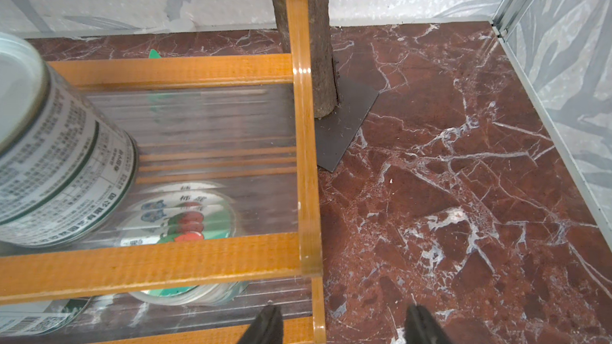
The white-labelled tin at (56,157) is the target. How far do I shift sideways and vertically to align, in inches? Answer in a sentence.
You point straight at the white-labelled tin at (56,157) after moving 4.7in to the left and 1.7in up.

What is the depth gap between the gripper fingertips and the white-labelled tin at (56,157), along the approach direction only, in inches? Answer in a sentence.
Looking down the gripper's axis, the fingertips are behind the white-labelled tin at (56,157) by 1.4in.

